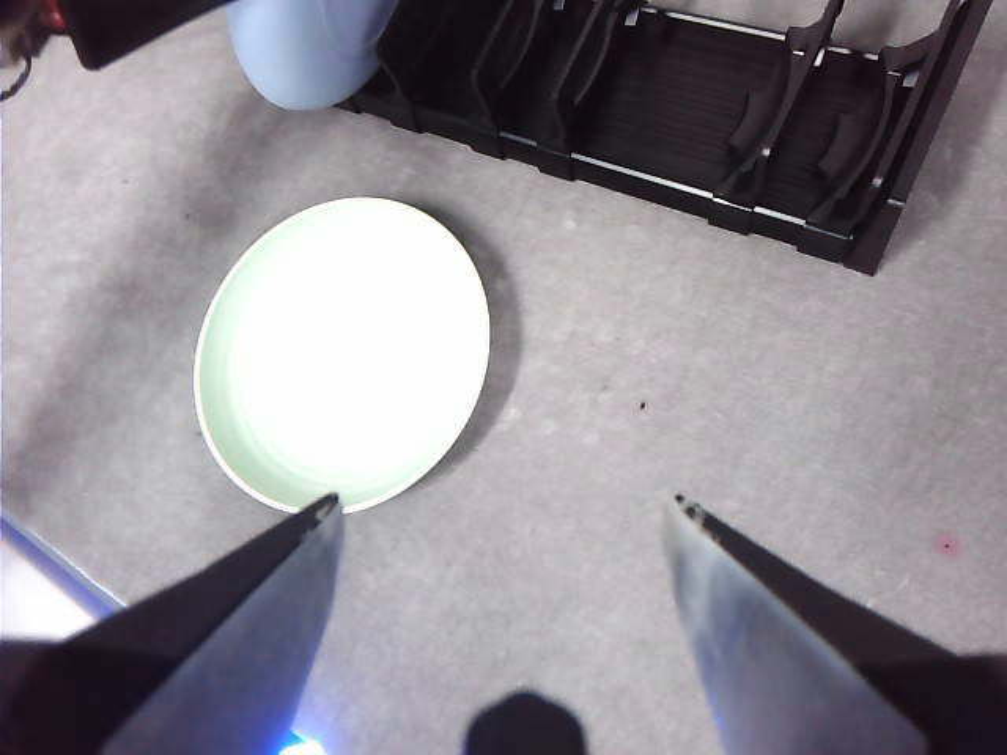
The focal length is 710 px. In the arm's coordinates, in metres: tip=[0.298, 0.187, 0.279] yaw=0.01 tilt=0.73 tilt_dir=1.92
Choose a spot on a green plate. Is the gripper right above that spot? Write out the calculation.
Green plate: pixel (342, 353)
Going straight down, the gripper lands at: (648, 571)
Gap right in the image ≈ -0.189 m
Gap up in the image ≈ 0.134 m
Image right, in the arm's axes = (cos(yaw), sin(yaw)) = (cos(0.01), sin(0.01)) = (1.000, 0.010)
Image up, in the arm's axes = (-sin(yaw), cos(yaw)) = (-0.010, 1.000)
Move = gap right · image right + gap up · image up = -0.189 · (1.000, 0.010) + 0.134 · (-0.010, 1.000) = (-0.190, 0.132) m
Goal = tip + move = (0.298, 0.187) + (-0.190, 0.132) = (0.108, 0.319) m
Length of the move = √((-0.190)² + 0.132²) = 0.231 m
Lined up (within 0.02 m)? 0.231 ≥ 0.02, so no
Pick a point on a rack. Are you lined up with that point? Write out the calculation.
Rack: pixel (693, 126)
Going straight down, the gripper lands at: (648, 571)
Gap right in the image ≈ 0.039 m
Gap up in the image ≈ 0.252 m
Image right, in the arm's axes = (cos(yaw), sin(yaw)) = (cos(0.01), sin(0.01)) = (1.000, 0.010)
Image up, in the arm's axes = (-sin(yaw), cos(yaw)) = (-0.010, 1.000)
Move = gap right · image right + gap up · image up = 0.039 · (1.000, 0.010) + 0.252 · (-0.010, 1.000) = (0.036, 0.252) m
Goal = tip + move = (0.298, 0.187) + (0.036, 0.252) = (0.334, 0.439) m
Length of the move = √(0.036² + 0.252²) = 0.255 m
Lined up (within 0.02 m)? 0.255 ≥ 0.02, so no
